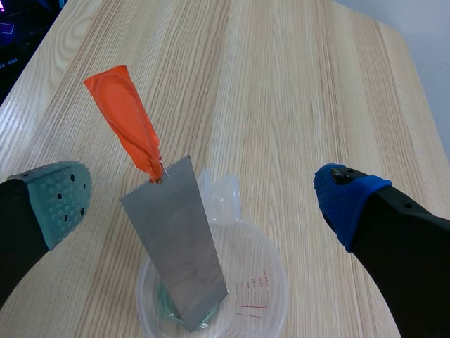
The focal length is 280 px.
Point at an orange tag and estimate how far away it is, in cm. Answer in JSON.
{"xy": [113, 91], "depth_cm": 11.7}
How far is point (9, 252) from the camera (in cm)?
7.5
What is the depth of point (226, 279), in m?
0.25
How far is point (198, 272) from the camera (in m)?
0.20
